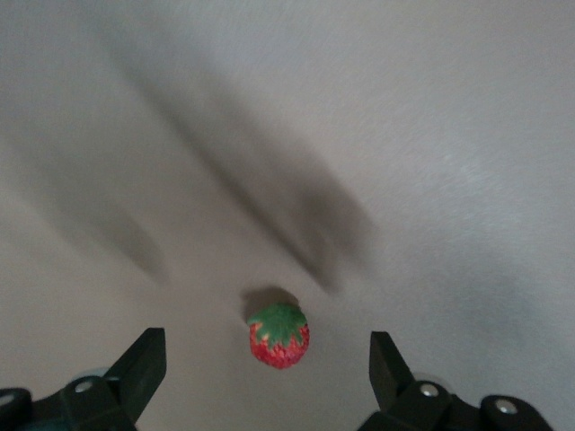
the depth at the strawberry in m? Roughly 0.176 meters.
Is the arm lined up on the strawberry, give or take 0.02 meters? yep
